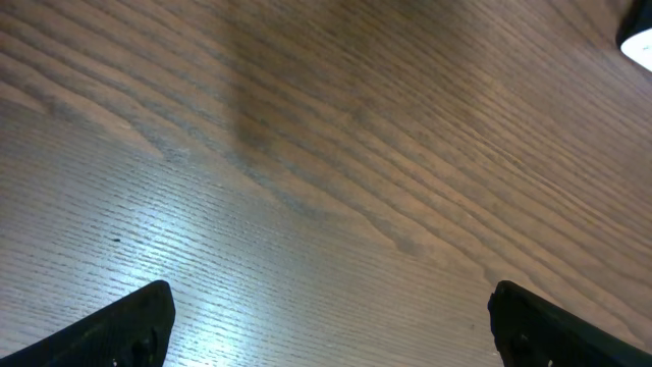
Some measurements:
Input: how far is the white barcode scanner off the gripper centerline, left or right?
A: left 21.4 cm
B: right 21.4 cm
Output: B
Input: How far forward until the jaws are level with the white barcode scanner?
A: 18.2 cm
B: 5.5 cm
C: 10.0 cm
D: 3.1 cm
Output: A
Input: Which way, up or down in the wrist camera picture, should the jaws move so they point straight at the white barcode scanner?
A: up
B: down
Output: A
